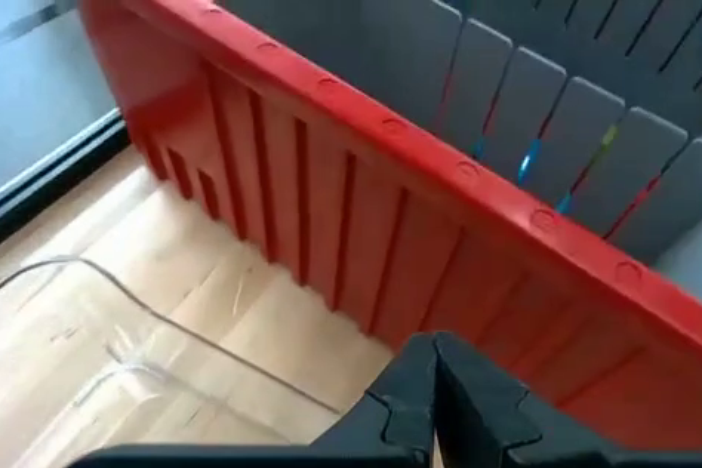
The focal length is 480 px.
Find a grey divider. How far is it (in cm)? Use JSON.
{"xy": [649, 139], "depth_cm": 23.0}
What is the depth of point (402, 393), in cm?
7.3
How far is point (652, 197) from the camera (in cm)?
24.9
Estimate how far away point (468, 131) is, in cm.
29.5
